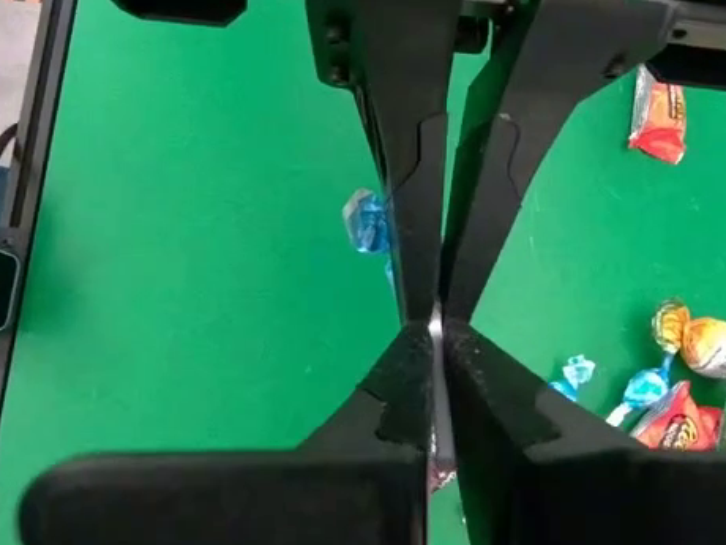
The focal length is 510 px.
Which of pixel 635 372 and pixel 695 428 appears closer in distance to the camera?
pixel 695 428

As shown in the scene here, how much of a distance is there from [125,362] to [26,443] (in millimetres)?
65

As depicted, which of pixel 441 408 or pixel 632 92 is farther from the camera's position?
pixel 632 92

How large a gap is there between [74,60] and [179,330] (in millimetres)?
190

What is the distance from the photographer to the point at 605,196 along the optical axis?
0.311m

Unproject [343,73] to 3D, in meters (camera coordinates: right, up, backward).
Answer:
(-0.005, 0.051, -0.132)

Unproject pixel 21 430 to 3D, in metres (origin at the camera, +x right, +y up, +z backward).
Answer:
(-0.185, -0.086, -0.284)

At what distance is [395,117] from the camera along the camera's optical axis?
10.9 centimetres

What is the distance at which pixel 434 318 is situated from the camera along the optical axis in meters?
0.119

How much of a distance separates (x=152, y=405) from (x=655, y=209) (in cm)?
31.8

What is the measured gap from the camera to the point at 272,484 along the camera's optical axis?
0.035 metres

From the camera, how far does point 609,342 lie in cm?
29.3

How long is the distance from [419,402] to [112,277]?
27.8 centimetres

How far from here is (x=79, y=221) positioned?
310 mm

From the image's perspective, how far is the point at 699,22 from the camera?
0.110m

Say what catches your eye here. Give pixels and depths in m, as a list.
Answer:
- blue-wrapped candy (366, 221): 0.144 m

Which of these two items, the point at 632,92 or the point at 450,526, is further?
the point at 632,92

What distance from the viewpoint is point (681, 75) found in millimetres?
147
